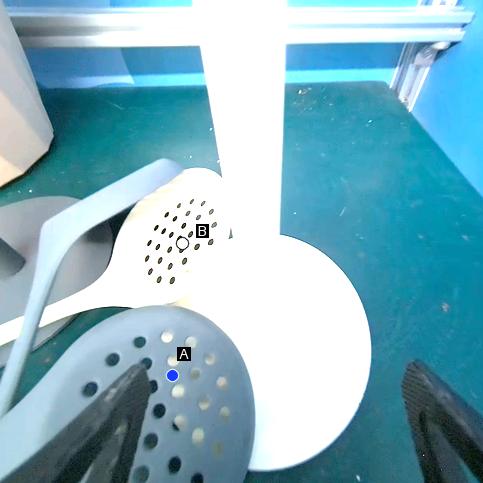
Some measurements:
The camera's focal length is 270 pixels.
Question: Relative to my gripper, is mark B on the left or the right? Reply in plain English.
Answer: left

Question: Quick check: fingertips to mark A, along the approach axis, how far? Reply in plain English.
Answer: It's 2.3 cm.

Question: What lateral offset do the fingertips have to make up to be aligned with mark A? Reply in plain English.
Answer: 4.6 cm to the left, approximately.

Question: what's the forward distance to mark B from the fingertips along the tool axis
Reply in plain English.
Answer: About 10.1 cm, forward only.

